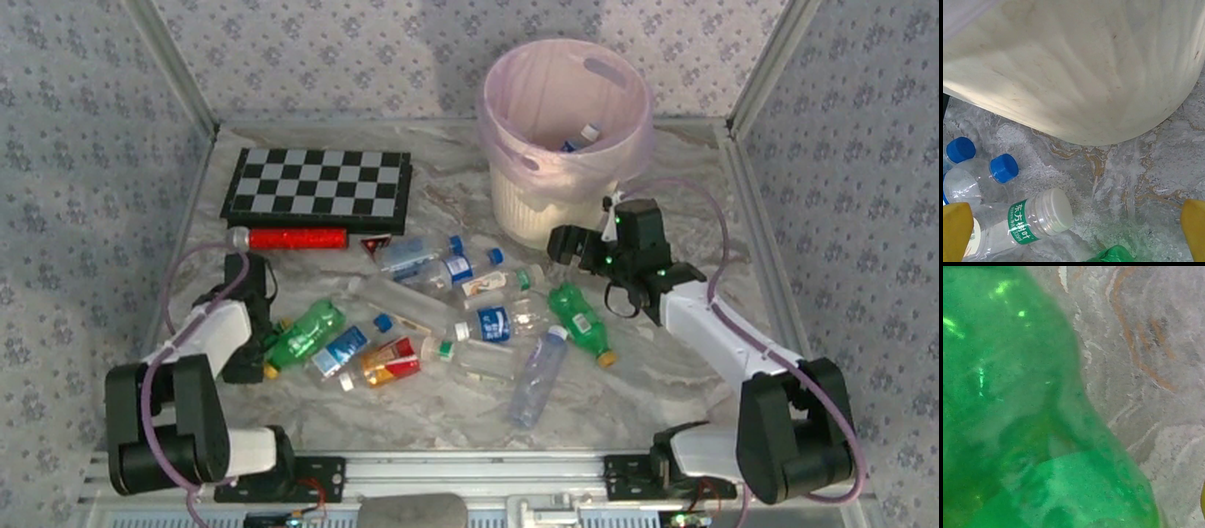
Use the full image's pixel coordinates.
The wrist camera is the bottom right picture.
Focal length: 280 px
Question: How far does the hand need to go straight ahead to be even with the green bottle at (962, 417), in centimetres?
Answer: 0.5 cm

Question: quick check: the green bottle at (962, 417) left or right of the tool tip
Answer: left

